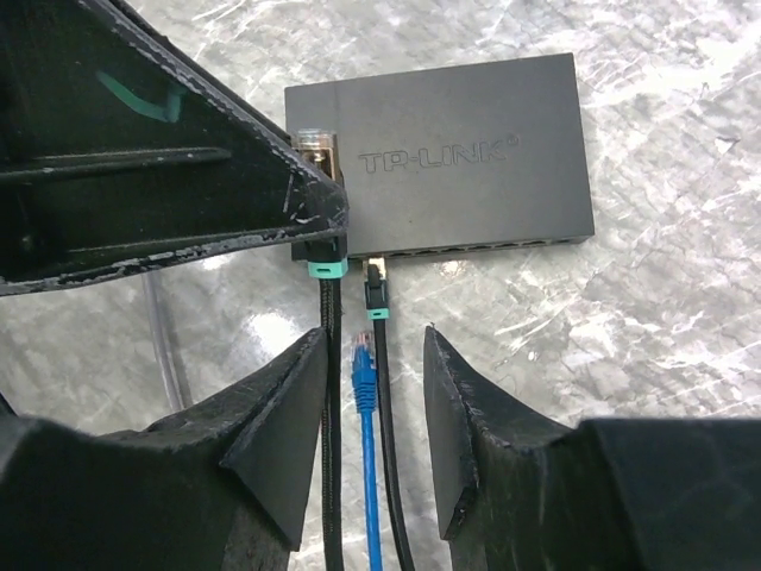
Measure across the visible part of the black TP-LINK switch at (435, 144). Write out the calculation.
Actual size ~ 9.9 cm
Opposite edges: (427, 69), (448, 248)
Apparent size = sqrt((448 - 427)**2 + (248 - 69)**2) = 180 px
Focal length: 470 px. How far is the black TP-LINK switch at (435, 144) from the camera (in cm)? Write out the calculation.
Distance from the camera = focal length * actual size / apparent size = 470 * 9.9 / 180 = 25.9 cm
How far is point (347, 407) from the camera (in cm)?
26.4
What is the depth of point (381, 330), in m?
0.252
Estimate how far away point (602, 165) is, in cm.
26.4
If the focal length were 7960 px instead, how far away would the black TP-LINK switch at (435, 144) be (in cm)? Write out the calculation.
Distance from the camera = focal length * actual size / apparent size = 7960 * 9.9 / 180 = 437.8 cm
